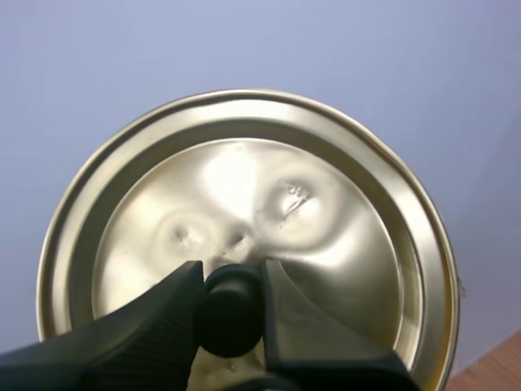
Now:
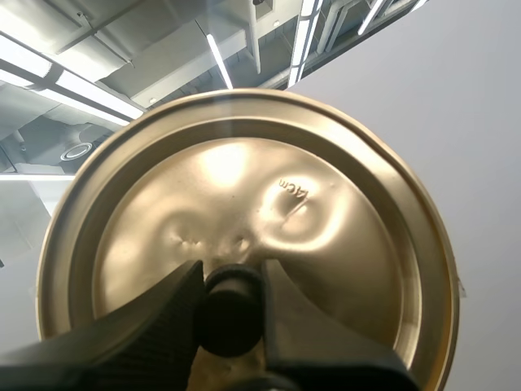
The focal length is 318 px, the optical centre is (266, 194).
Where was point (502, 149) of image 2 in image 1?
out of view
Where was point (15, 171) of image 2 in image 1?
out of view
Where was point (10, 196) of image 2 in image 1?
out of view
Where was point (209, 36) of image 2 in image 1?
out of view
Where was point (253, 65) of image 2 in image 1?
out of view
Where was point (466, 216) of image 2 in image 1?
[358, 73]
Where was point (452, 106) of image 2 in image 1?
out of view
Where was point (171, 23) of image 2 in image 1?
out of view
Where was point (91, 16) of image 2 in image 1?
out of view
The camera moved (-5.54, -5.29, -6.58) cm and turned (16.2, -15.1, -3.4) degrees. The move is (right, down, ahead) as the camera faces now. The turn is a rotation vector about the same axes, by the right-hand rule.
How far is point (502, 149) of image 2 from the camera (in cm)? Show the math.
Match in image 1: out of view, so can't triangulate
Depth by eye ~ 39.5 cm
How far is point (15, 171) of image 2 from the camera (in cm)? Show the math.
Match in image 1: out of view, so can't triangulate
Depth by eye ~ 294.8 cm
